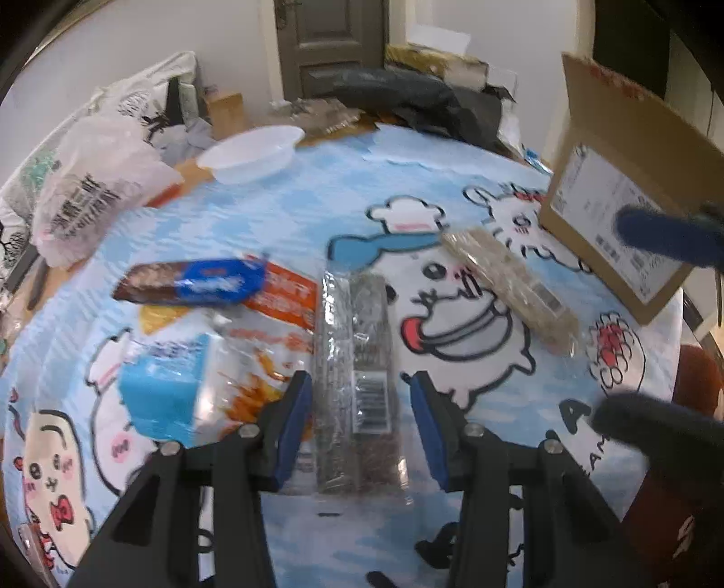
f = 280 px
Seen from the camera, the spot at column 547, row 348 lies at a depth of 146 mm.
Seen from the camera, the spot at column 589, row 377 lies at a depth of 130 mm.
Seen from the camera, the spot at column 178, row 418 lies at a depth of 102 mm.
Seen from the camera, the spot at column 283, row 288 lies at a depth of 148 mm.
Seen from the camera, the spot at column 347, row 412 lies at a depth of 112 mm.
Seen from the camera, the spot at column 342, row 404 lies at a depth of 114 mm.
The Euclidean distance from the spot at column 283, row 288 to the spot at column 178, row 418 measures 89 mm.
